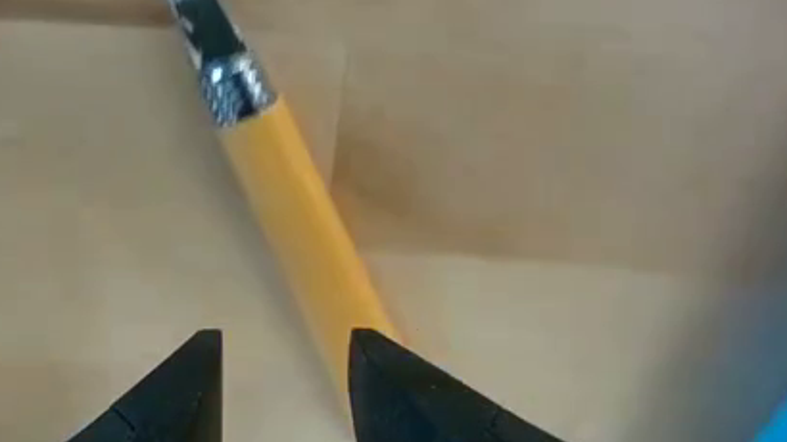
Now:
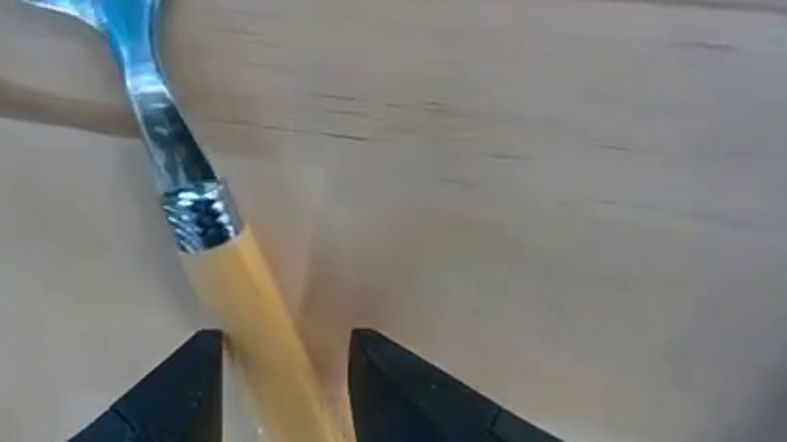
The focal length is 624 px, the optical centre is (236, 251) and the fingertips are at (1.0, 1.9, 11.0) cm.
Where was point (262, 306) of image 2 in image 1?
[293, 179]
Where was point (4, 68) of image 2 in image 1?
out of view
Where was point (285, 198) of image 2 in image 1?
[312, 70]
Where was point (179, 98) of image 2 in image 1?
out of view
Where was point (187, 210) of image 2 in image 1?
[220, 84]
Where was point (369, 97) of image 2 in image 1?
out of view
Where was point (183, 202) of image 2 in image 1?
[216, 77]
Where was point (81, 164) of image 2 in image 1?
[114, 59]
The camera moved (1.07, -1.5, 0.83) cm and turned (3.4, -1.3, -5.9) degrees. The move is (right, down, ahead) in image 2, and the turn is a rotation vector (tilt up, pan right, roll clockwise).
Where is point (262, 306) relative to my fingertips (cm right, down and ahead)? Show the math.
In image 1: (293, 179)
Lens distortion: small
With the camera's turn undone = (293, 179) rotated by (-3.4, 1.3, 5.9) degrees = (312, 223)
Disparity in y = 223 − 306 = -83 px
Pixels from centre = 223 − 251 = -28 px
Depth = (focal length × move down − pixels from centre × move ahead) / disparity = (624 × (-1.5) − (-28) × 0.83) / (-83) = (-936 − (-23.24)) / (-83) = -912.76 / (-83) = 11.0 cm
Right of the camera = (x − centre x) × depth / focal length = (262 − 236) × 11.0 / 624 = 0.5 cm
Down from the camera = (y − centre y) × depth / focal length = (306 − 251) × 11.0 / 624 = 1.0 cm
Offset = (right, down, depth) − fingertips = (0.5, 1.0, 11.0) − (1.0, 1.9, 11.0) = (-0.5, -0.9, 0.0) cm
If I closed now, would that point be between the fingertips? yes
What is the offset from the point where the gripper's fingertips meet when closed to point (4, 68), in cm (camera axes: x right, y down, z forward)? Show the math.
In image 1: out of view, so can't triangulate
Depth by eye ≈ 10.2 cm
Right of the camera = (x − centre x) × depth / focal length = (4 − 236) × 10.2 / 624 = -3.8 cm
Down from the camera = (y − centre y) × depth / focal length = (68 − 251) × 10.2 / 624 = -3.0 cm
Offset = (right, down, depth) − fingertips = (-3.8, -3.0, 10.2) − (1.0, 1.9, 11.0) = (-4.8, -4.9, -0.8) cm
If I closed now, would that point be between the fingertips? no
